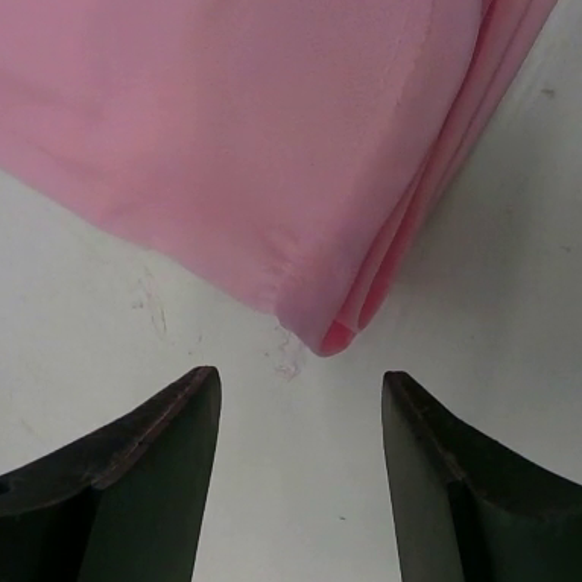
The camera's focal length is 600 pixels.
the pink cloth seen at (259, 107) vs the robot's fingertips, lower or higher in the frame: higher
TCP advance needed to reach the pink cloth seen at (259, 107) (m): 0.068
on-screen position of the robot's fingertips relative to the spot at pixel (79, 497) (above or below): above
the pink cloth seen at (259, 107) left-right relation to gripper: left
